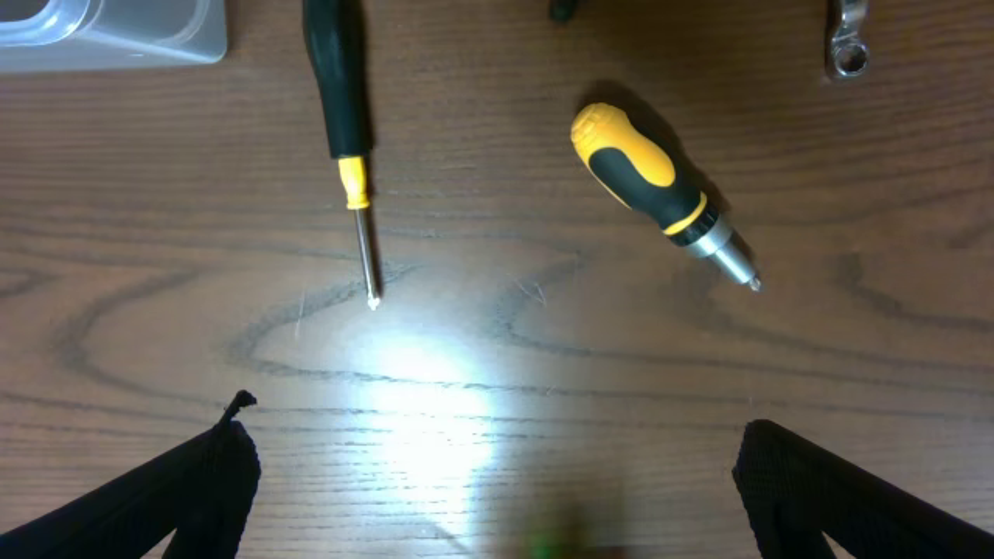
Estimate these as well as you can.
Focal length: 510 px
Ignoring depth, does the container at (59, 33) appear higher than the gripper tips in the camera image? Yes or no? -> Yes.
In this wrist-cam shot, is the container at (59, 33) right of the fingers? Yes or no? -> no
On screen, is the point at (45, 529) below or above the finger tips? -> In the photo, the point at (45, 529) is below the finger tips.
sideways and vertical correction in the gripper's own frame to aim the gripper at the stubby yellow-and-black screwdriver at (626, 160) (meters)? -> You'd move 0.055 m right and 0.028 m up.
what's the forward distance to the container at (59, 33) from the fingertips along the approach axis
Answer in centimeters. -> The container at (59, 33): 8.7 cm.
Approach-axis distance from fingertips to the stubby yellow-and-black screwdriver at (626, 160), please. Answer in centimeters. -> It's 13.9 cm.
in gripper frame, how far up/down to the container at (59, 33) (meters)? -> The gripper should go 0.075 m up.
